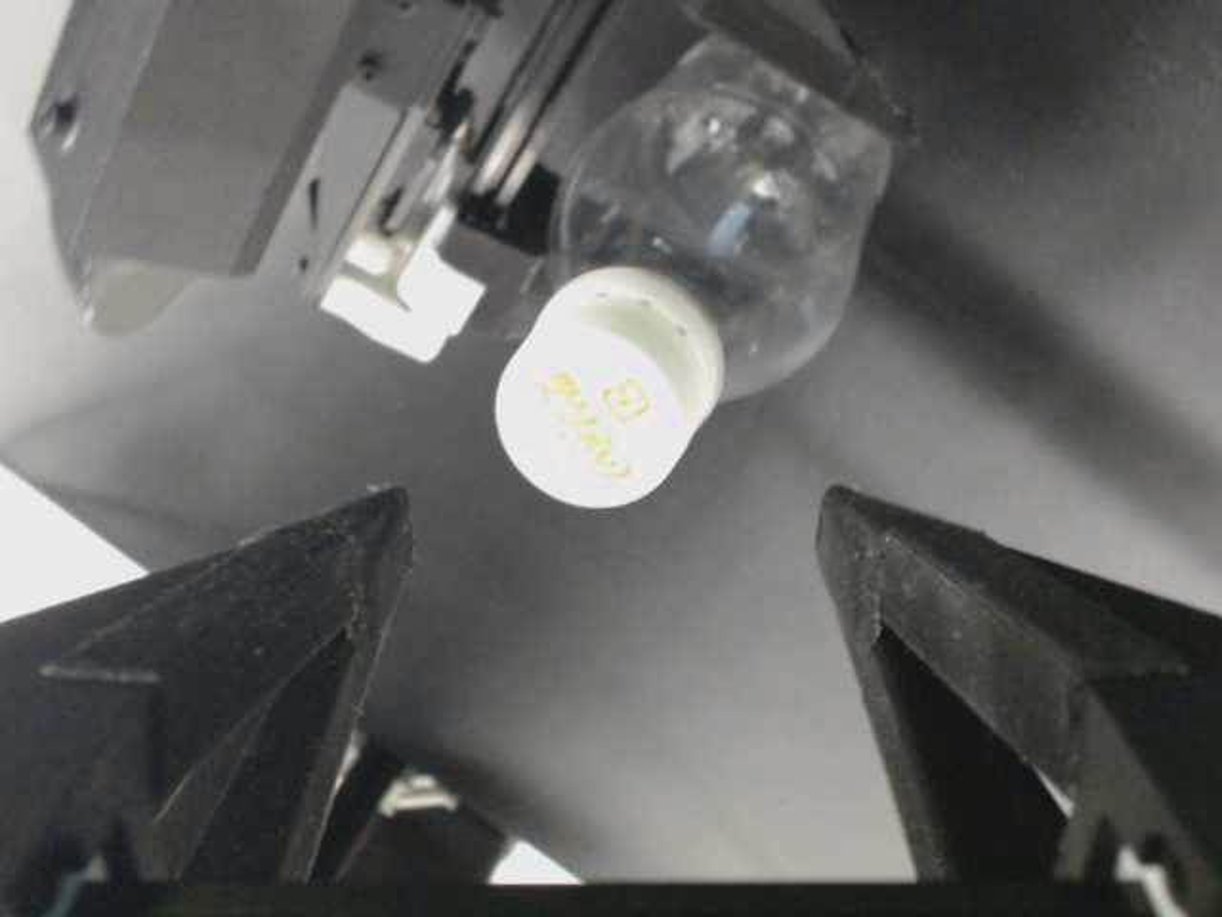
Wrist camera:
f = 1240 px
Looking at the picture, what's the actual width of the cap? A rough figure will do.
A grasp on the cap requires a jaw opening of about 31 millimeters.
